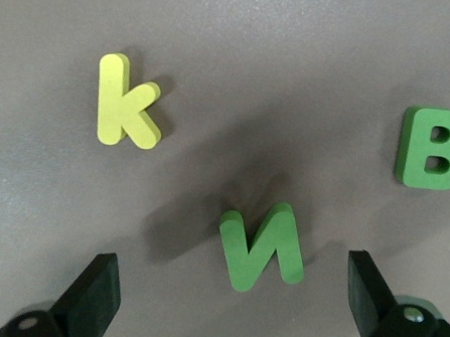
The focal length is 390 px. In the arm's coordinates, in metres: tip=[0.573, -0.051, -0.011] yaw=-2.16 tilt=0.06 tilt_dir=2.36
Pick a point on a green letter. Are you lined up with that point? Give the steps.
Green letter: at (276, 235)
Going straight down, the gripper lands at: (234, 258)
Offset right in the image ≈ 0.017 m
Offset up in the image ≈ 0.015 m
Image right, in the arm's axes = (cos(yaw), sin(yaw)) = (cos(-2.16), sin(-2.16)) = (-0.556, -0.831)
Image up, in the arm's axes = (-sin(yaw), cos(yaw)) = (0.831, -0.556)
Move = offset right * image right + offset up * image up = 0.017 * (-0.556, -0.831) + 0.015 * (0.831, -0.556) = (0.003, -0.022) m
Goal = tip + move = (0.573, -0.051) + (0.003, -0.022) = (0.576, -0.073) m
Distance to move = sqrt(0.003^2 + (-0.022)^2) = 0.022 m
Lined up (within 0.02 m)? 0.022 >= 0.02, so no
